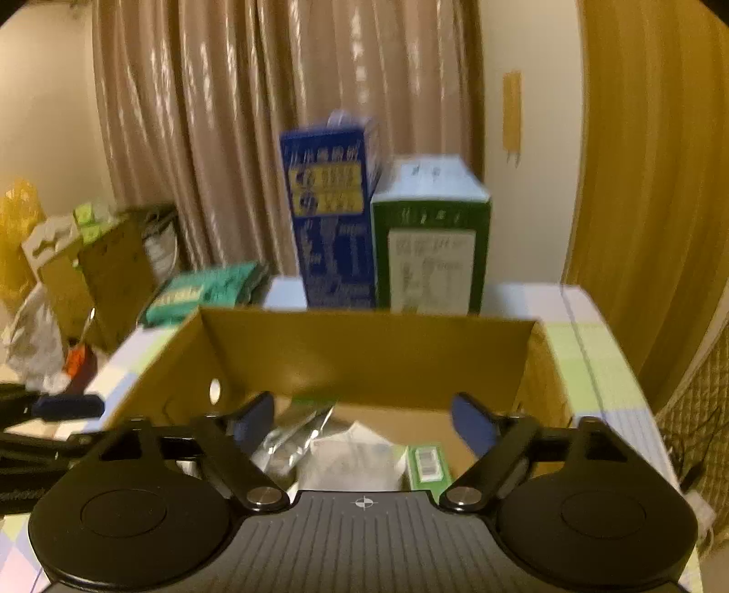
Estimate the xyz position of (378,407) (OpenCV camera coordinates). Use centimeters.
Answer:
(1.8, 10.2, 36.1)

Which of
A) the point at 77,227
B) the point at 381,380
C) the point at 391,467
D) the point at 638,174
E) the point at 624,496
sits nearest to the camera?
the point at 624,496

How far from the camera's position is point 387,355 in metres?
0.314

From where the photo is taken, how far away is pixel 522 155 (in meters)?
0.703

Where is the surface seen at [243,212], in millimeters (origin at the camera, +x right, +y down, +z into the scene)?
(-528, -445, 1404)

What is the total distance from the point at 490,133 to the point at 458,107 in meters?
0.160

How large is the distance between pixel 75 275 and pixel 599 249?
53.58 inches

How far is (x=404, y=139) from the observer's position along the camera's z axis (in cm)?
116.2

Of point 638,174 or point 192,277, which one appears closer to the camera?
point 638,174

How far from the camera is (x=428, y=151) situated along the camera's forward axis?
45.83 inches

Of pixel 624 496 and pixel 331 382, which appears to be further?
pixel 331 382

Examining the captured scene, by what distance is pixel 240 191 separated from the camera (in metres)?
1.354

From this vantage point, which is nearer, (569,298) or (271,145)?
(569,298)

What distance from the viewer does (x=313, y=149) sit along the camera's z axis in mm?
316

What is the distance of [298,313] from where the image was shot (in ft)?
0.999

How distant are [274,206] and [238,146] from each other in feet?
1.016

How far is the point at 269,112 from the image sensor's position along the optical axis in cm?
112.7

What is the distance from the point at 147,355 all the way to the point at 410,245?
0.429 metres

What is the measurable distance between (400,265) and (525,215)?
540 mm

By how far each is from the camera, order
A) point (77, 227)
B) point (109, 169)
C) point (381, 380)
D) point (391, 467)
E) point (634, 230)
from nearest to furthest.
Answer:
point (391, 467), point (381, 380), point (634, 230), point (77, 227), point (109, 169)

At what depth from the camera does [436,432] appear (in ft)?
1.082

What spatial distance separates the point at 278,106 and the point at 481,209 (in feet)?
3.728

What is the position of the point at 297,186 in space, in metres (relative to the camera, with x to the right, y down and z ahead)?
(-0.069, -0.134, 0.341)
